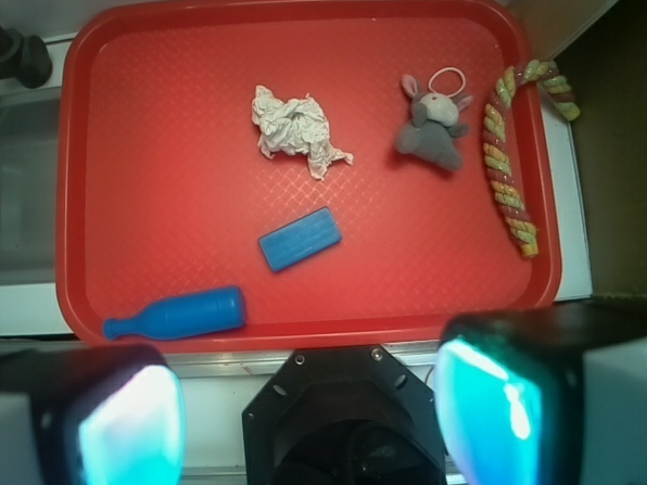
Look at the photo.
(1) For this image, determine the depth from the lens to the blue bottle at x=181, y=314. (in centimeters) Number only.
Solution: 25.4
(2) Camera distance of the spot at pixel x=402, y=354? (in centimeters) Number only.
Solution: 28.1
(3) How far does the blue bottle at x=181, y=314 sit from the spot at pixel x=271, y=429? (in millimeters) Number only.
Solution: 107
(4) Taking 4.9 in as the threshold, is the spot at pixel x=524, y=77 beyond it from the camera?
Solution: Yep.
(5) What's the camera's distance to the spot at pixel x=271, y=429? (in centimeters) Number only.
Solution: 25.7
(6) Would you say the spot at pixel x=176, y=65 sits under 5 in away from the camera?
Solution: Nope.
